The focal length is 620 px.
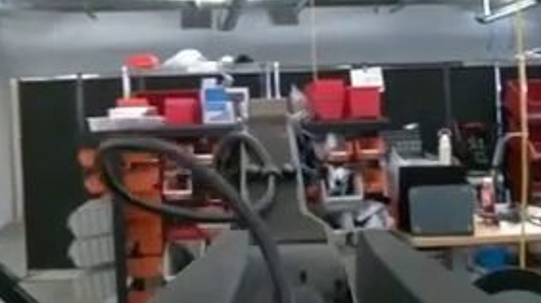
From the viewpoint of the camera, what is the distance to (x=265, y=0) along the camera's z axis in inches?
199.23

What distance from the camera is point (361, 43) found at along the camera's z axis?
5.185 m

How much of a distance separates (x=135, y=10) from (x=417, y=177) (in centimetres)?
332.0

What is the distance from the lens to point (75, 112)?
4.343 meters

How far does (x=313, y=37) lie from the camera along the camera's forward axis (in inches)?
201.86

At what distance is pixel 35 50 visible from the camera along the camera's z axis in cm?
499.5

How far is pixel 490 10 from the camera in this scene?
5209 millimetres

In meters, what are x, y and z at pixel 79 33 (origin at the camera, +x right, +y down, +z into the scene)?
(-1.576, -0.972, 5.024)

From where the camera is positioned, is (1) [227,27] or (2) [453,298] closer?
(2) [453,298]

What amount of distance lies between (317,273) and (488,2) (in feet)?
17.703

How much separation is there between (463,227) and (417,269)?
2412 mm

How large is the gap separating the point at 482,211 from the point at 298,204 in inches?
99.50

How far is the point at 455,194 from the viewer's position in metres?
2.374

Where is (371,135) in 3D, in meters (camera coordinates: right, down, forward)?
(0.392, -0.064, 2.453)

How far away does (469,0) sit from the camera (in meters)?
5.228

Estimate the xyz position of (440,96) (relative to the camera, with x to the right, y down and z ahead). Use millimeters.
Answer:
(1353, -438, 5022)

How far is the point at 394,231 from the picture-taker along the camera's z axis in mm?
2440

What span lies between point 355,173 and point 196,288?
2364mm

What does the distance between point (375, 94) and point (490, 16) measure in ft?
10.382
